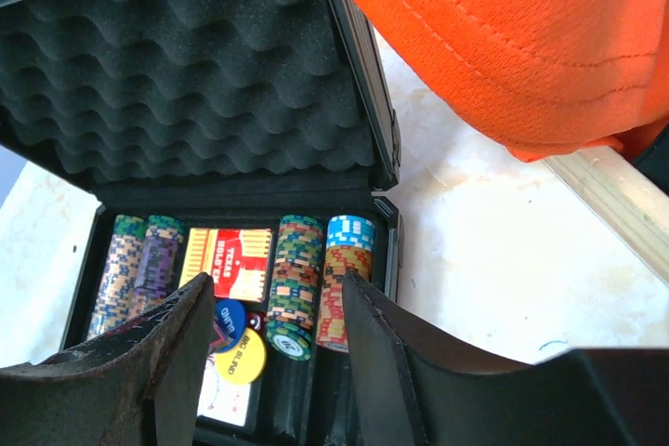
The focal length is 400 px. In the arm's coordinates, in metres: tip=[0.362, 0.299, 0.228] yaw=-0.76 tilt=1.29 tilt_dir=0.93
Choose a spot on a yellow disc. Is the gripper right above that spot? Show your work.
Yellow disc: pixel (240, 362)
Where the gripper would land: (382, 341)
Gap right in the image ≈ -0.116 m
Gap up in the image ≈ -0.015 m
Image right, in the arm's axes = (cos(yaw), sin(yaw)) = (cos(-0.76), sin(-0.76)) = (0.725, -0.689)
Image up, in the arm's axes = (-sin(yaw), cos(yaw)) = (0.689, 0.725)
Move = gap right × image right + gap up × image up = -0.116 × (0.725, -0.689) + (-0.015) × (0.689, 0.725) = (-0.094, 0.069) m
New position = tip + move = (0.362, 0.299) + (-0.094, 0.069) = (0.268, 0.368) m
Distance to move = √((-0.094)² + 0.069²) = 0.117 m
Lined up (within 0.02 m)? 0.117 ≥ 0.02, so no
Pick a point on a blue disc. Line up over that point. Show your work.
Blue disc: pixel (231, 313)
Where the gripper would land: (382, 341)
Gap right in the image ≈ -0.122 m
Gap up in the image ≈ 0.026 m
Image right, in the arm's axes = (cos(yaw), sin(yaw)) = (cos(-0.76), sin(-0.76)) = (0.725, -0.689)
Image up, in the arm's axes = (-sin(yaw), cos(yaw)) = (0.689, 0.725)
Move = gap right × image right + gap up × image up = -0.122 × (0.725, -0.689) + 0.026 × (0.689, 0.725) = (-0.071, 0.103) m
New position = tip + move = (0.362, 0.299) + (-0.071, 0.103) = (0.291, 0.402) m
Distance to move = √((-0.071)² + 0.103²) = 0.125 m
Lined up before moving (within 0.02 m)? 0.125 ≥ 0.02, so no
